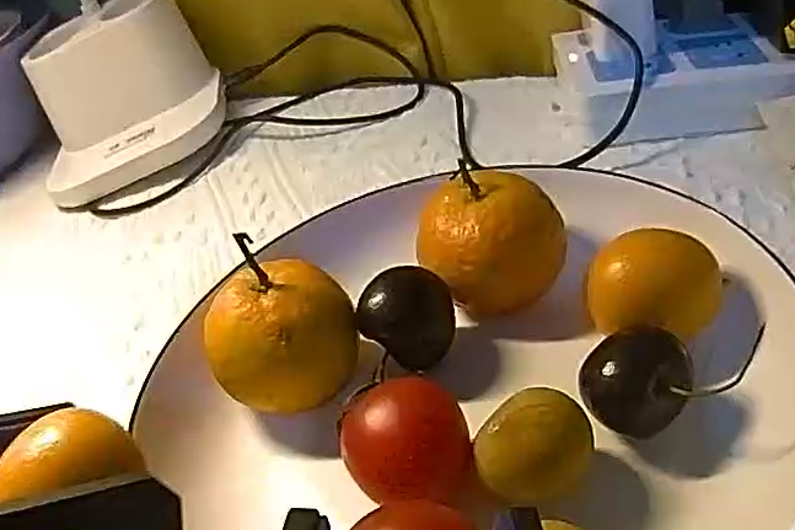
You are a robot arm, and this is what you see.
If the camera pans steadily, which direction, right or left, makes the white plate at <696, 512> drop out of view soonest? Left
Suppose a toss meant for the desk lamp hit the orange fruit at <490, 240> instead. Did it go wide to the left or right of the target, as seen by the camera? Right
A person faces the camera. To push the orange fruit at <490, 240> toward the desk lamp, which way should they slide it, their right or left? Right
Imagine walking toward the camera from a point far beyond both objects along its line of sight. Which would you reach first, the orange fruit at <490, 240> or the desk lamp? The desk lamp
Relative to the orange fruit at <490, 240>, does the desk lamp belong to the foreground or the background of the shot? The background
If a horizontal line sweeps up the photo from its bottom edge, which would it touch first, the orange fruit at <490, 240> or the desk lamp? The orange fruit
